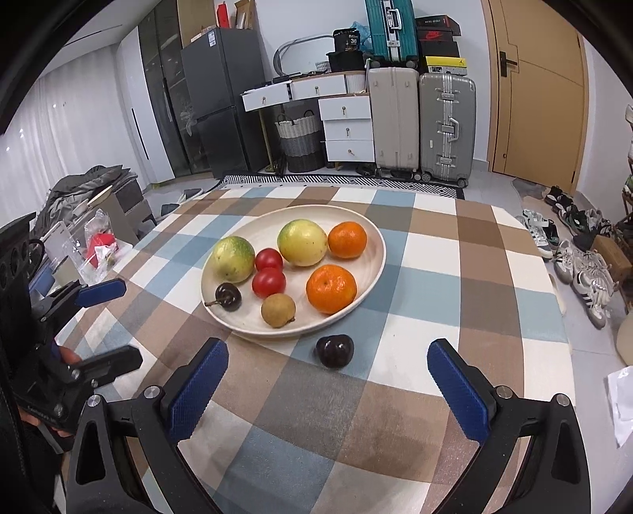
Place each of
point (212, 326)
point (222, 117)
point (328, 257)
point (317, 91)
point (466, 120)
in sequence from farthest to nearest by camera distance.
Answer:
1. point (222, 117)
2. point (317, 91)
3. point (466, 120)
4. point (328, 257)
5. point (212, 326)

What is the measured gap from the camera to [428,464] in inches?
4.25

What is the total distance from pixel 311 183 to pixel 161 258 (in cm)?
139.6

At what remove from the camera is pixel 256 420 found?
14.7 centimetres

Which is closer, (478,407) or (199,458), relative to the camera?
(478,407)

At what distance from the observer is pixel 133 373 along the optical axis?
0.179 meters

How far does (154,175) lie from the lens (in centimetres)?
254.5

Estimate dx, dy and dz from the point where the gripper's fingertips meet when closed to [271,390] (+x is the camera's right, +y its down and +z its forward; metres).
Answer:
(-0.044, 0.052, 0.037)

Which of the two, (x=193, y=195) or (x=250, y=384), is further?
(x=193, y=195)

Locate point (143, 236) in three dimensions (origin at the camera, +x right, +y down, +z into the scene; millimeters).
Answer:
(-1435, -287, 1471)

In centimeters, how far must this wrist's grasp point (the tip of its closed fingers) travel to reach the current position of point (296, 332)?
5.3

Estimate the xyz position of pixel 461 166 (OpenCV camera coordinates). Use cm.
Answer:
(85.0, -68.1, 126.8)

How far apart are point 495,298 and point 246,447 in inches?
9.78

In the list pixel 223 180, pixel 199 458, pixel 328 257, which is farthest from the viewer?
pixel 223 180

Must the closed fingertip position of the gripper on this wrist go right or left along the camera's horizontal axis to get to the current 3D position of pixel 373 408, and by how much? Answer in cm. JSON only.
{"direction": "right", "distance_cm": 3.0}

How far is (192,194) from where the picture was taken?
5.865ft

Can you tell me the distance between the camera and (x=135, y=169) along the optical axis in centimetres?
239.6

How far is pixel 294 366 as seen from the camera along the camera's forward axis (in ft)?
0.590

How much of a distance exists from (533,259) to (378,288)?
0.207 m

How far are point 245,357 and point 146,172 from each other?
3.818m

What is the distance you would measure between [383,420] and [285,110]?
2.385m

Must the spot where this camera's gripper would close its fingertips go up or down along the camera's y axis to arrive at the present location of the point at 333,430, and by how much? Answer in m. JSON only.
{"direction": "down", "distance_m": 0.069}

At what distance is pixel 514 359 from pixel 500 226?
205 millimetres

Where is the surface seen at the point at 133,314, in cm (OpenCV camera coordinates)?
(-26.1, 5.5, 24.5)

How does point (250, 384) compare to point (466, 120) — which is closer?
point (250, 384)

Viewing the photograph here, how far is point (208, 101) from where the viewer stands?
4.987 ft

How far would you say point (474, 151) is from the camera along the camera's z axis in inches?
62.52
